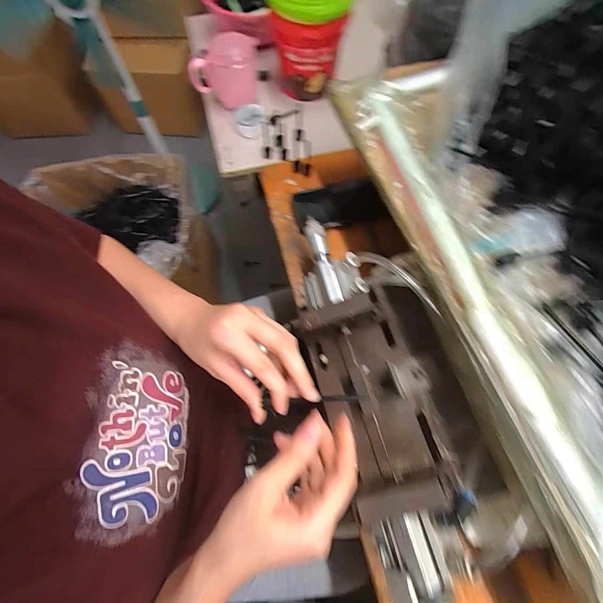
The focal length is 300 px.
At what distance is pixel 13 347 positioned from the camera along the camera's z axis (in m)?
0.181

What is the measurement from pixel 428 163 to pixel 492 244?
11.3 centimetres

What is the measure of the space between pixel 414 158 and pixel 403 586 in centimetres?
39.3

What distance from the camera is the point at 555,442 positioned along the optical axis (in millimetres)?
218

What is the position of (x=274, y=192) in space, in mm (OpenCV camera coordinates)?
(-45, -180, 503)

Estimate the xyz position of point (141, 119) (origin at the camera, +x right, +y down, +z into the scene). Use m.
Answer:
(-0.548, -0.626, 1.047)

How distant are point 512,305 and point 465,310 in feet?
0.128

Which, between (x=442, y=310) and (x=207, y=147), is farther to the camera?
(x=207, y=147)

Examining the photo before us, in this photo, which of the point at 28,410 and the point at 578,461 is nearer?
the point at 28,410

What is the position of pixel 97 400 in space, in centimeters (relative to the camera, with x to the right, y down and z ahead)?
(-14.1, 6.8, 21.0)

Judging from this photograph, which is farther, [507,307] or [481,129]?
[481,129]

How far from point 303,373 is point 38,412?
0.561 feet

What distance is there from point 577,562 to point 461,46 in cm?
43.7

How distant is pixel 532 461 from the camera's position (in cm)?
22.5

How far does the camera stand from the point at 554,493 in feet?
0.696

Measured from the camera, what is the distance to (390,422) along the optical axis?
1.090ft

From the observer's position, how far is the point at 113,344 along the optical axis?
237mm

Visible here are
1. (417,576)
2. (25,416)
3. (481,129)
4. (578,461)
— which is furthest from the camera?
(481,129)

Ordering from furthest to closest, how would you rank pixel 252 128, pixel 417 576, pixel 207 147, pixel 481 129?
pixel 207 147 → pixel 252 128 → pixel 481 129 → pixel 417 576

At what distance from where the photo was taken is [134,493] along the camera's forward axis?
8.63 inches

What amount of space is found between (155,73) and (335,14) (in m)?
1.174

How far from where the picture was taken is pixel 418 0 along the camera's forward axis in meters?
0.401

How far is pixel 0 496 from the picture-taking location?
158 mm
